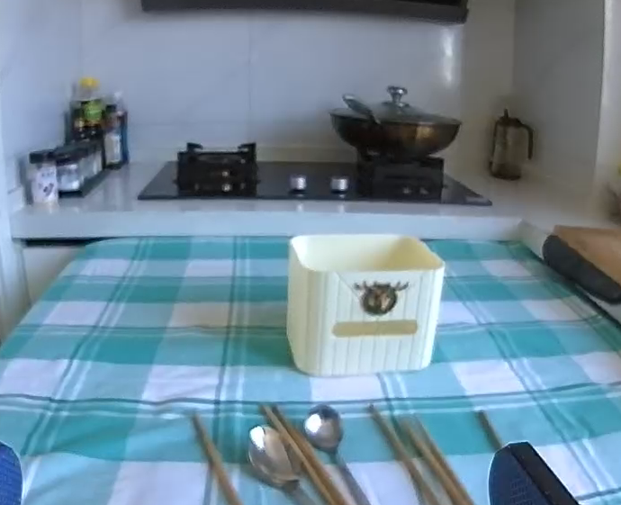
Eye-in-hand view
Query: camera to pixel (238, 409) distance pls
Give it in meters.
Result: About 0.538 m.
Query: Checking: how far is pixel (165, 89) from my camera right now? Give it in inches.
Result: Roughly 58.1 in.
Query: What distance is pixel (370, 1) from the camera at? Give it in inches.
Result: Roughly 54.1 in from the viewpoint.
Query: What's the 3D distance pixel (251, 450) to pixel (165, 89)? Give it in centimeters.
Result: Close to 125.4 cm.
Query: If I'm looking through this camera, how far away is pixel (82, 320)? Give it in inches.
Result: It's 27.4 in away.
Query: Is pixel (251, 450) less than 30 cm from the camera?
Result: No
